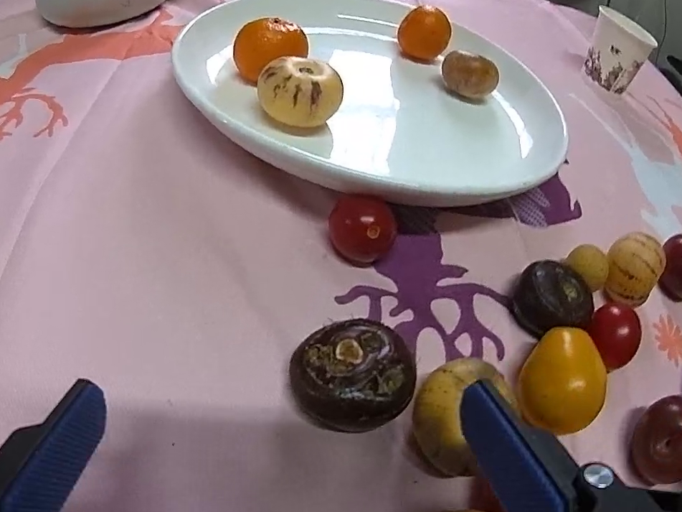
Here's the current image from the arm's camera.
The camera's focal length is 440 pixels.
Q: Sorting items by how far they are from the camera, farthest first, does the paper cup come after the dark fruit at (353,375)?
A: no
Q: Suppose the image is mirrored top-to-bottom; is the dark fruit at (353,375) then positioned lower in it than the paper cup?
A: no
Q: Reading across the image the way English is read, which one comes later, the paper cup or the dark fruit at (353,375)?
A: the paper cup
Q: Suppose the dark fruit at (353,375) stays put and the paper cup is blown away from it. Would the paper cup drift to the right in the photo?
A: yes
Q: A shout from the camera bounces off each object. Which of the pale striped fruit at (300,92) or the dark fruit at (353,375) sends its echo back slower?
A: the pale striped fruit
